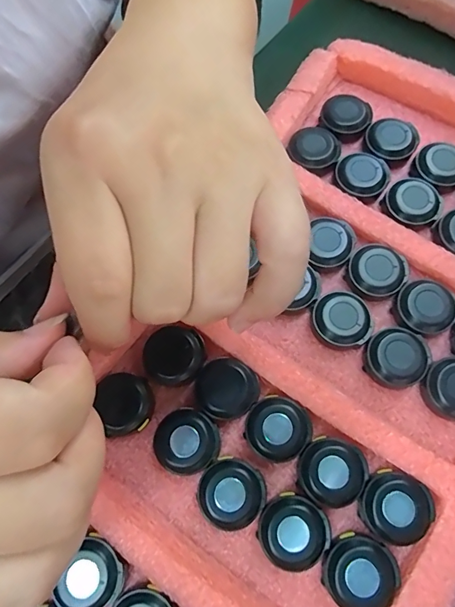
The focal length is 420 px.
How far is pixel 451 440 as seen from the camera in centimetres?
20.2

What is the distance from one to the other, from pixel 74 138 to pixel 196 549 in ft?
0.57

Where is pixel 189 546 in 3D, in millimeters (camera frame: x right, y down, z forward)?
(-17, 109, 188)

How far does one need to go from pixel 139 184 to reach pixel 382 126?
191 millimetres

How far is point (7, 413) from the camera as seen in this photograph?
0.323ft

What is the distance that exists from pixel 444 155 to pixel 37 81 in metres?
0.22

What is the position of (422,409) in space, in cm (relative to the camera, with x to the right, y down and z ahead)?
(9.6, 5.2, 20.7)

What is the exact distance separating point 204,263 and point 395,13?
0.992 feet

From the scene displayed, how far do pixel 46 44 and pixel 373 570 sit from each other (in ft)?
0.88

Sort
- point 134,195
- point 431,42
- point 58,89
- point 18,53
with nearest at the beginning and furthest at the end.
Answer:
point 134,195 → point 18,53 → point 58,89 → point 431,42

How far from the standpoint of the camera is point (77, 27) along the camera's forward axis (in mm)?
197

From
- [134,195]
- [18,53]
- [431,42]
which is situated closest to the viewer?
[134,195]

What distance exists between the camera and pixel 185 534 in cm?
19.2

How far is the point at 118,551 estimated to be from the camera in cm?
18.3

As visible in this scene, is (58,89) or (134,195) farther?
(58,89)

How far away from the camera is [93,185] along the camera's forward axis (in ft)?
0.38

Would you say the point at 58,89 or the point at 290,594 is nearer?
the point at 290,594

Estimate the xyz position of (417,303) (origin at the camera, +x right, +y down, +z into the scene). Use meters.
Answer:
(0.096, 0.000, 0.212)

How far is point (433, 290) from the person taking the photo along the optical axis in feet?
0.71

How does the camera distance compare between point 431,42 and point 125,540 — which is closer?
point 125,540

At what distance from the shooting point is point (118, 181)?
0.380ft

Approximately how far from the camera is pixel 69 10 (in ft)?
0.62

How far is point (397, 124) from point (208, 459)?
0.22 metres
